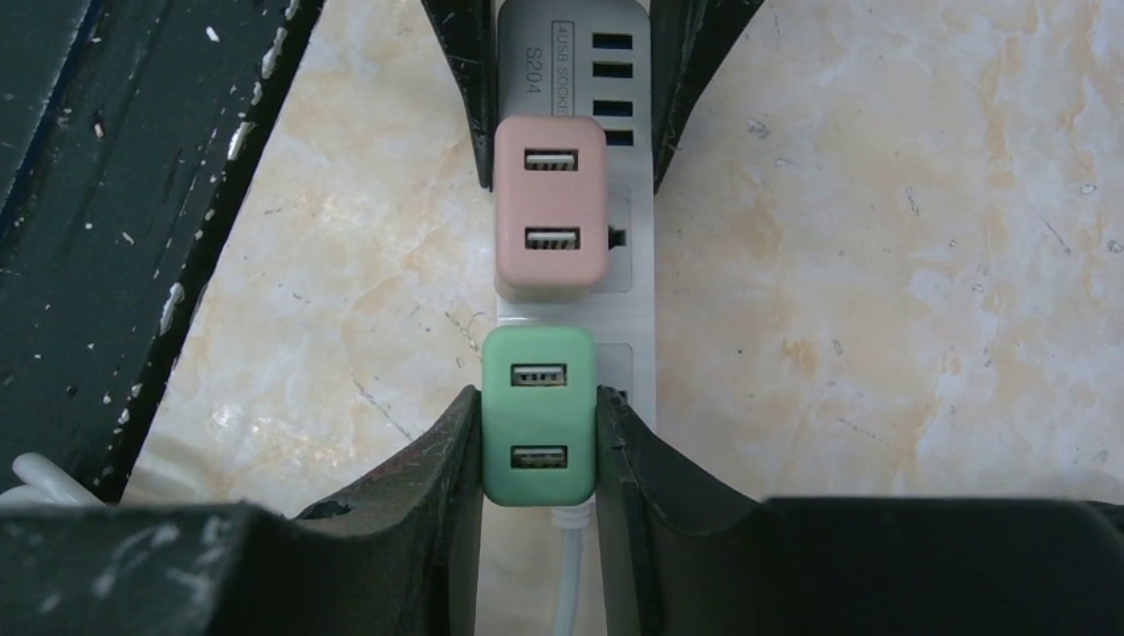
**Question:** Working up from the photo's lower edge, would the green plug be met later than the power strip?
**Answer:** No.

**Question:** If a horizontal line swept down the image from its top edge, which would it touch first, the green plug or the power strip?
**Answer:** The power strip.

